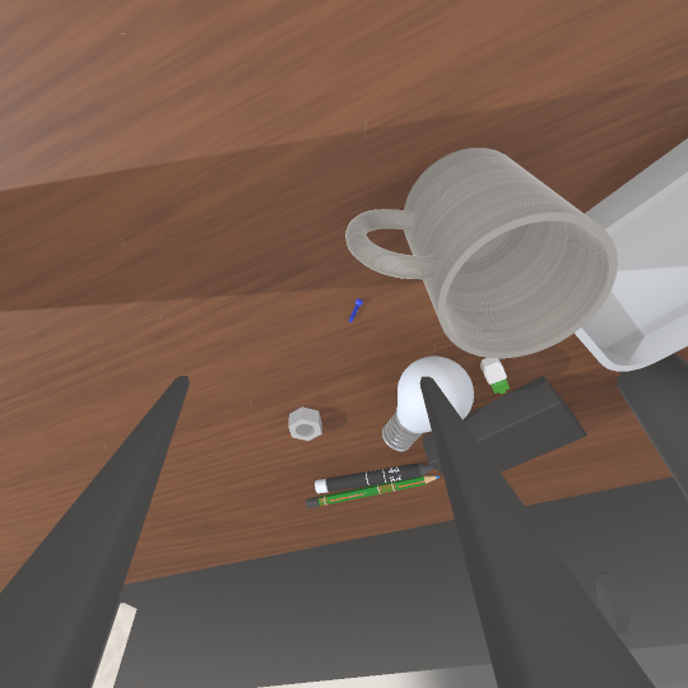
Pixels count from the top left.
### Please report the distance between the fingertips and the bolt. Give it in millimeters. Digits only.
119

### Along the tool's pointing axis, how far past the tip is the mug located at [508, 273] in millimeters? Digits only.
80

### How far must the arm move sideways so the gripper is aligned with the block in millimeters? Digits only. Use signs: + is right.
161

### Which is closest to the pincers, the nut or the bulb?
bulb

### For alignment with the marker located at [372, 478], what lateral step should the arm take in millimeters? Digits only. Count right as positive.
59

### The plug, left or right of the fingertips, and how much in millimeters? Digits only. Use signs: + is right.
137

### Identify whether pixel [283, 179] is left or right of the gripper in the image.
left

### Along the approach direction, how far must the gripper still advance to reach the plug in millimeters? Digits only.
103

